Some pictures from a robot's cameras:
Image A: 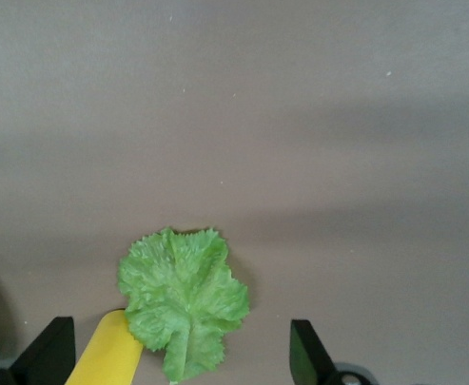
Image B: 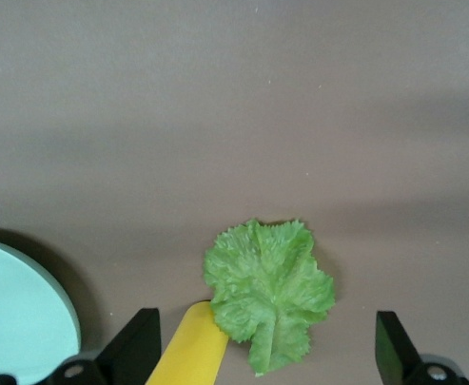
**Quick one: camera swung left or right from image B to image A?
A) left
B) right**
B

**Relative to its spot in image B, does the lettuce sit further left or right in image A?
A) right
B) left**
B

